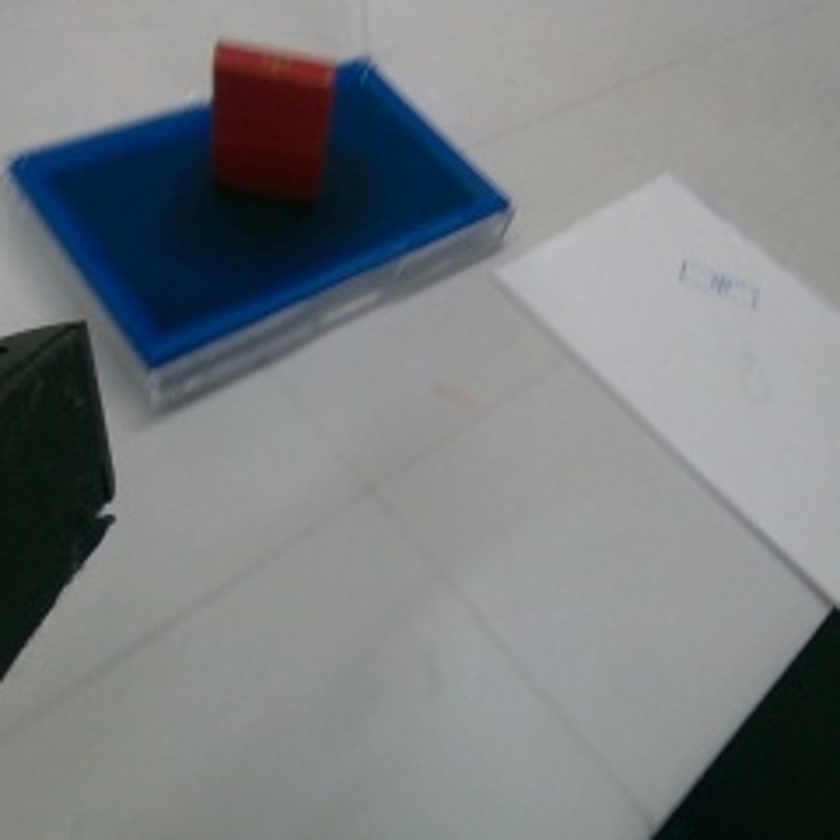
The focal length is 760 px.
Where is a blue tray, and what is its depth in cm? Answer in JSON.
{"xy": [201, 257], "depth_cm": 21.7}
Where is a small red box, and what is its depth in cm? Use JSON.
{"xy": [274, 85], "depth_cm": 20.2}
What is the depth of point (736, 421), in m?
0.248
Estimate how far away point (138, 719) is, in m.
0.164
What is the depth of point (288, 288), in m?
0.219
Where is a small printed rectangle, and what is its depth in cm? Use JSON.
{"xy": [705, 278], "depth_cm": 28.3}
